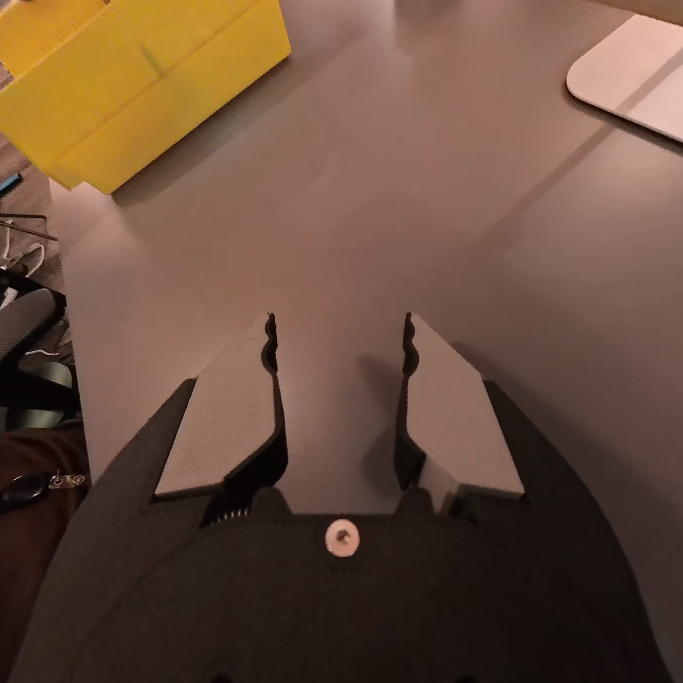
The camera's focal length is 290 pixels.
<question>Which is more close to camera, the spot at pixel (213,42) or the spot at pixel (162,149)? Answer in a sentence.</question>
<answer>In the depth comparison of the spot at pixel (213,42) and the spot at pixel (162,149), the closer one is the spot at pixel (213,42).</answer>
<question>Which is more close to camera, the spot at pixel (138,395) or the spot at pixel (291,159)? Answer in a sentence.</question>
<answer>In the depth comparison of the spot at pixel (138,395) and the spot at pixel (291,159), the closer one is the spot at pixel (138,395).</answer>
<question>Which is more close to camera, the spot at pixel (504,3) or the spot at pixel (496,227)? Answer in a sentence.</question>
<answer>In the depth comparison of the spot at pixel (504,3) and the spot at pixel (496,227), the closer one is the spot at pixel (496,227).</answer>
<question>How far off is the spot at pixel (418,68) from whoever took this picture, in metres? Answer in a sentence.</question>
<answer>The camera depth at the spot at pixel (418,68) is 0.262 meters.</answer>
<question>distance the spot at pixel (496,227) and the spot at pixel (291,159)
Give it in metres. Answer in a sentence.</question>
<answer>Taking depth into account, the spot at pixel (496,227) and the spot at pixel (291,159) are 0.193 meters apart.</answer>
